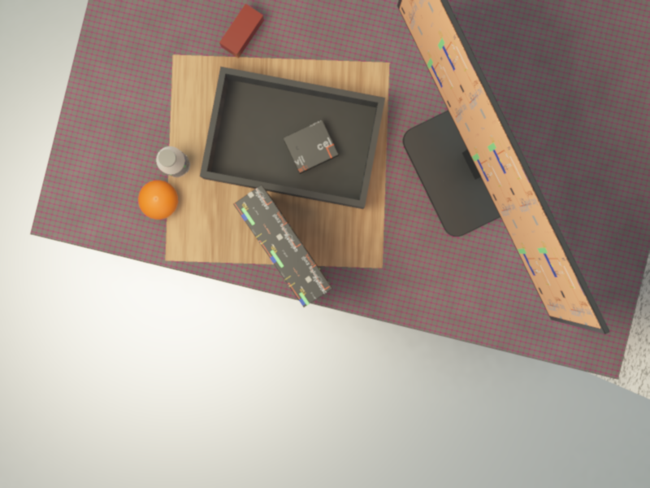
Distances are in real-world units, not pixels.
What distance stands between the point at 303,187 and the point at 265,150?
0.320 ft

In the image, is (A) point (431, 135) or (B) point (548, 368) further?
(B) point (548, 368)

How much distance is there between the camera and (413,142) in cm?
211.6

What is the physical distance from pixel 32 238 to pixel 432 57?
1.250 metres

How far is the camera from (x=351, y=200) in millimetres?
2048

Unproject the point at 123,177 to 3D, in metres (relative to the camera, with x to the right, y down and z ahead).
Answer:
(-0.373, -0.122, 2.122)

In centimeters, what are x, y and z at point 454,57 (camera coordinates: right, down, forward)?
(19.3, -27.7, 170.6)

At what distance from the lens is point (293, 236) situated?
183.1 centimetres

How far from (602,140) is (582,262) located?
0.752 ft

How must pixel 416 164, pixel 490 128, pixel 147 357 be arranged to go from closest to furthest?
1. pixel 490 128
2. pixel 416 164
3. pixel 147 357

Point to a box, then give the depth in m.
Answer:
(310, 146), 2.093 m

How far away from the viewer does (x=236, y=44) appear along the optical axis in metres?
2.080

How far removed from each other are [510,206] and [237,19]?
62.2 centimetres

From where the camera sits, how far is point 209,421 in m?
2.727

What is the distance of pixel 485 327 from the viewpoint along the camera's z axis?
2.123 meters

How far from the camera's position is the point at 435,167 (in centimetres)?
211.6

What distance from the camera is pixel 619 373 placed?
2123 millimetres

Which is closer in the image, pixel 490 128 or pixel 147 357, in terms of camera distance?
pixel 490 128
